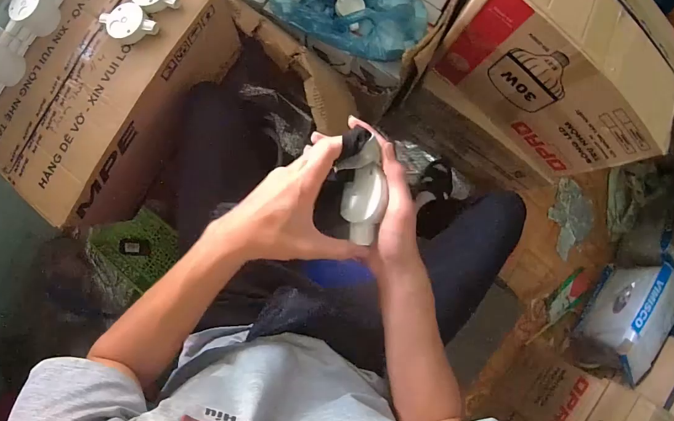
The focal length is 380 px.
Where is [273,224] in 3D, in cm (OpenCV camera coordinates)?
(-6.2, 1.4, 36.9)

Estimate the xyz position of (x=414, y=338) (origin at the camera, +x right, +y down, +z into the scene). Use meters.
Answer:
(0.092, 0.144, 0.410)

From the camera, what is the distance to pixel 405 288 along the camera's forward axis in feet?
1.293

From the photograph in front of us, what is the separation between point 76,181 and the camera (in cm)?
48.4

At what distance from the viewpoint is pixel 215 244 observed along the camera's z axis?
368 millimetres

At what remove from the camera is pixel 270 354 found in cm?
36.8

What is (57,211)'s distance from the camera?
477 millimetres

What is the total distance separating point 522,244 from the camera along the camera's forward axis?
3.904 feet

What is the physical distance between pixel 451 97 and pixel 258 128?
556 mm

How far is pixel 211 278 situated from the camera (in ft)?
1.211

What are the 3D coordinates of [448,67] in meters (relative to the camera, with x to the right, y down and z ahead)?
(0.248, -0.292, 0.740)

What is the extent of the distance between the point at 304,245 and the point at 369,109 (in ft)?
2.447

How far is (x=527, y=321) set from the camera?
1224 mm

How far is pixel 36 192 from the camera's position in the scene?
18.56 inches

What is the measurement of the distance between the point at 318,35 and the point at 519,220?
57.1cm
